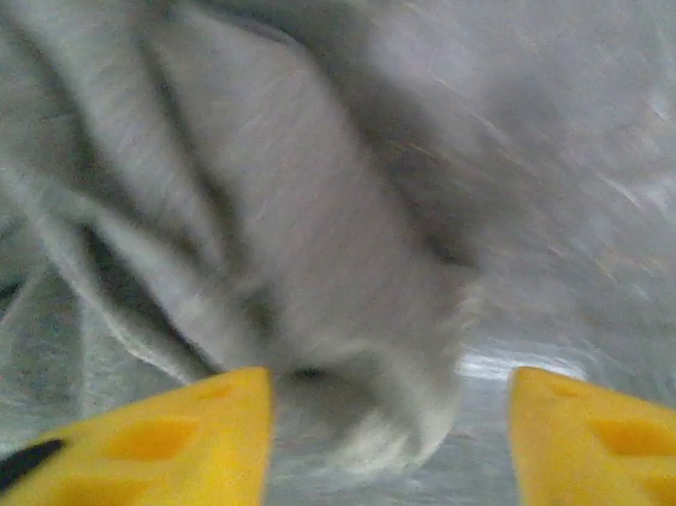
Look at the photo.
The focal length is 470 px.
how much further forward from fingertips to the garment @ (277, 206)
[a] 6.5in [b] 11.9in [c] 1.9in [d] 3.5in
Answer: [d]
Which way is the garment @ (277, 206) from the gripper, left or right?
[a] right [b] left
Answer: [b]
